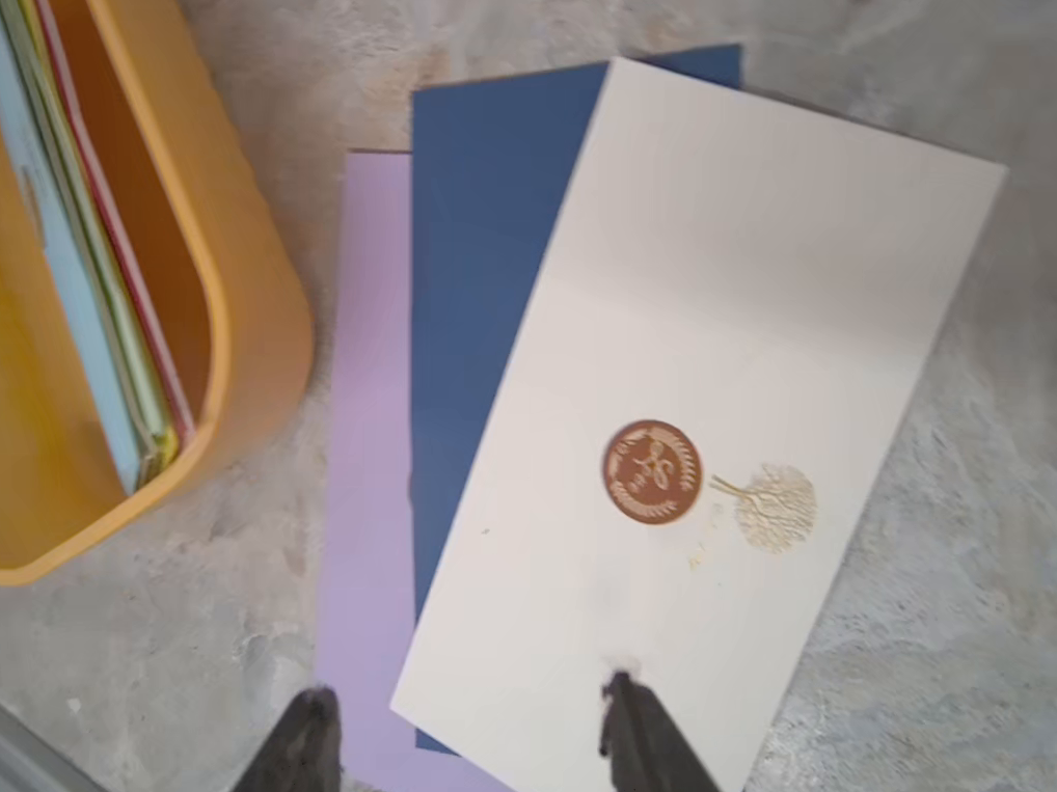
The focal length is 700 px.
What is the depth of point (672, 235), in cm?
22.5
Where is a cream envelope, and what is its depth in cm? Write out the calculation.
Pixel: (740, 304)
Edges: (496, 398), (854, 525)
Apparent span = sqrt((854 - 496)^2 + (525 - 398)^2) = 380 px
Real span ≈ 11.6 cm
Depth = focal length * real span / apparent span = 700 * 11.6 / 380 = 21.4 cm
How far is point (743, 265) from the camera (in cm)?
21.6
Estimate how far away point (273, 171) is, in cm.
28.7
